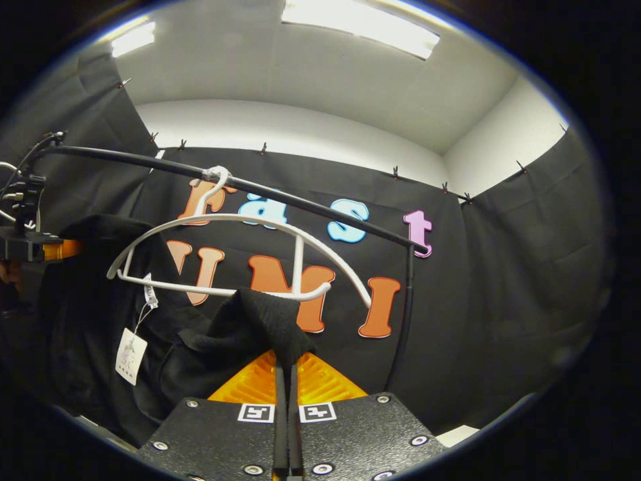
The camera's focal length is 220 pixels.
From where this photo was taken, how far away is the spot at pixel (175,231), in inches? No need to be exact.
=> 37 inches from the camera.
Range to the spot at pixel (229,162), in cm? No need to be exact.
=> 112 centimeters, roughly.
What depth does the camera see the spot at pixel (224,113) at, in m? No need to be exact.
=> Close to 1.86 meters.
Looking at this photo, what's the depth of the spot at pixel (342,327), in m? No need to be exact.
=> Estimated at 0.88 meters.
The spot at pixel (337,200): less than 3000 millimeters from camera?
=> Yes
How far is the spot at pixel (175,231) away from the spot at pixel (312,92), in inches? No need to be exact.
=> About 86 inches.
